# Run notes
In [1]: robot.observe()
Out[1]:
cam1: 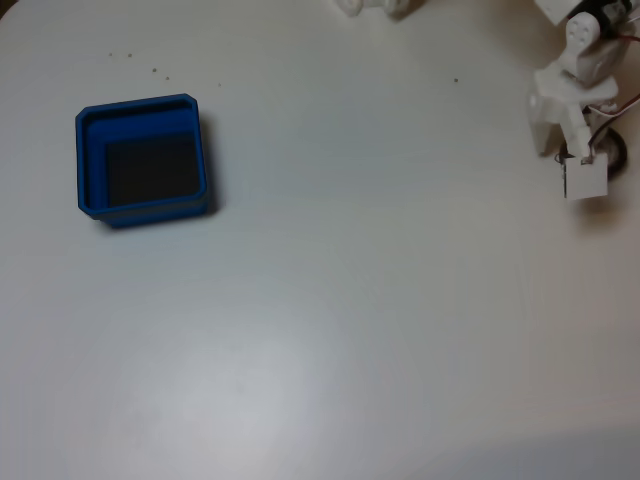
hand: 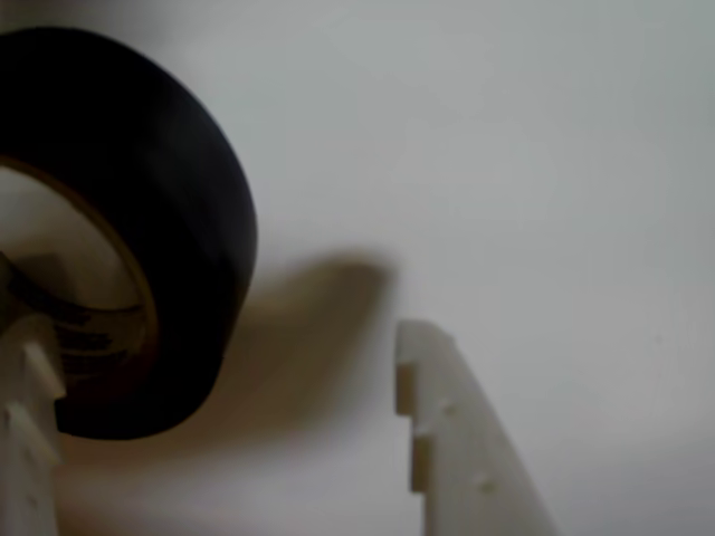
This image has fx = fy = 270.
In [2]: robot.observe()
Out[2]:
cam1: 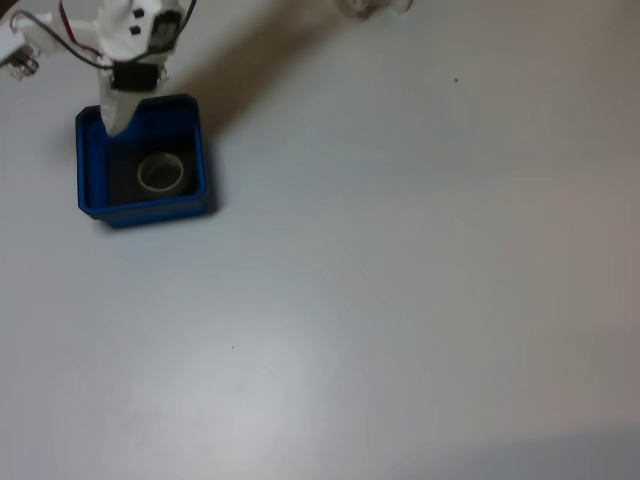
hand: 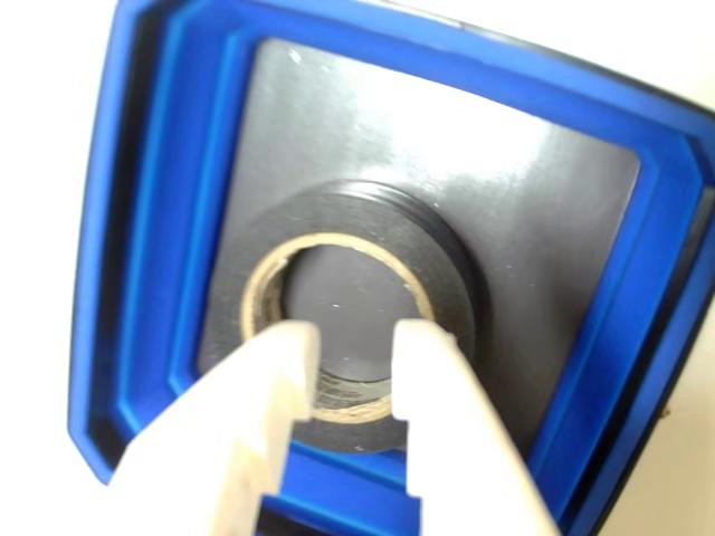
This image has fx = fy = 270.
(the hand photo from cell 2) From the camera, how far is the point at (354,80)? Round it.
~16 cm

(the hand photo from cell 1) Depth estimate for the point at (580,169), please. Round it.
~10 cm

